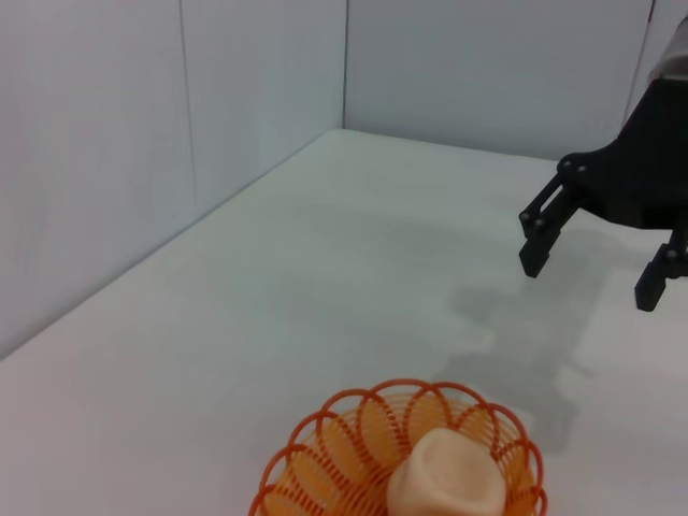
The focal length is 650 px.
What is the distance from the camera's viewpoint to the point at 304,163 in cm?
86.4

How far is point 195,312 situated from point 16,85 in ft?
0.702

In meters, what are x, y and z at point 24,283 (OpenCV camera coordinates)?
(-0.234, 0.017, 0.494)

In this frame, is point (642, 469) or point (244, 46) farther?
point (244, 46)

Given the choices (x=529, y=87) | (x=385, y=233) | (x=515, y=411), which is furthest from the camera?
(x=529, y=87)

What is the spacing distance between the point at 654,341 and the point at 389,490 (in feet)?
1.001

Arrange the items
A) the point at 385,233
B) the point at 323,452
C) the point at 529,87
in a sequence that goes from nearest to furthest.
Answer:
the point at 323,452 → the point at 385,233 → the point at 529,87

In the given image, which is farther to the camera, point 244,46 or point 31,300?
point 244,46

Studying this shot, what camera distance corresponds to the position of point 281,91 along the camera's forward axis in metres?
0.809

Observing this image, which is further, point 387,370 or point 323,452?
point 387,370

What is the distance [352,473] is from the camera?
14.50 inches

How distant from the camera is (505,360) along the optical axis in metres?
0.508

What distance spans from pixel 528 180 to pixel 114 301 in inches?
21.17

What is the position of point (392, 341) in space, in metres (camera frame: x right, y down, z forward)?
(0.045, 0.065, 0.523)

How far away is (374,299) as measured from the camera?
22.68 inches

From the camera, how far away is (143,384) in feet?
1.526

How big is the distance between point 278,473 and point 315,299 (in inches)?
8.16

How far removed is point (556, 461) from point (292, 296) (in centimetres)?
25.6

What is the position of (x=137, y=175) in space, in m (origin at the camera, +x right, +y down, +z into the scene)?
(-0.178, -0.076, 0.586)

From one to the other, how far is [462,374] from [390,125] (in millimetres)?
573

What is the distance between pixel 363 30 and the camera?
93.9cm

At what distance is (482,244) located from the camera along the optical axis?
0.677 m

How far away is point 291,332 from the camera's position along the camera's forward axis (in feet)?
1.728
